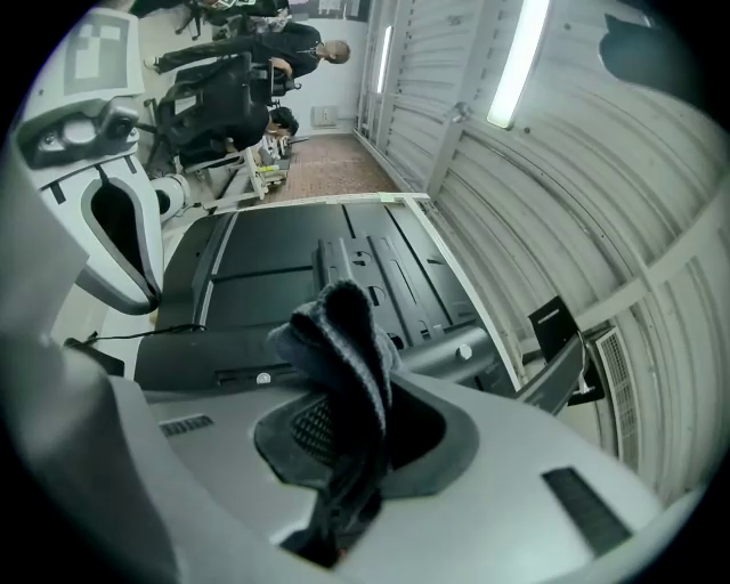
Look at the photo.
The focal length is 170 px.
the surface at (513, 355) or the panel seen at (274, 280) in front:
The panel seen at (274, 280).
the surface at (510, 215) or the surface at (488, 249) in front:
The surface at (510, 215).
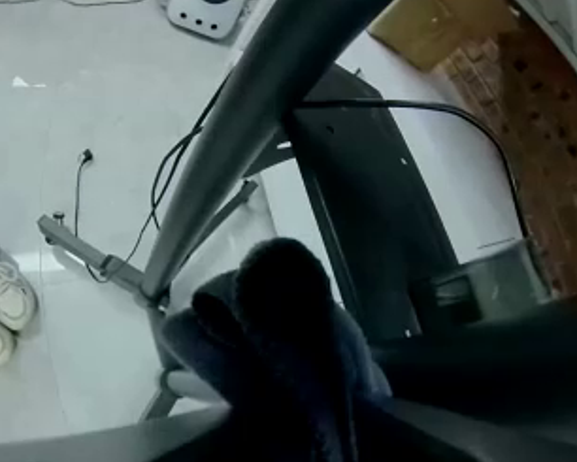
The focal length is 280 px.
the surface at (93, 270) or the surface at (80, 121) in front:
The surface at (93, 270).
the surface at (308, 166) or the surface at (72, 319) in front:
The surface at (308, 166).
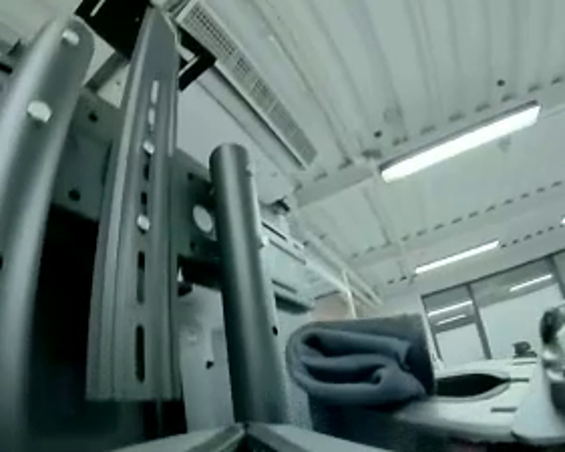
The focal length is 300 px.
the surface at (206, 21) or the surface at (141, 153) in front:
The surface at (141, 153).
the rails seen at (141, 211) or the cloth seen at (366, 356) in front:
The cloth.
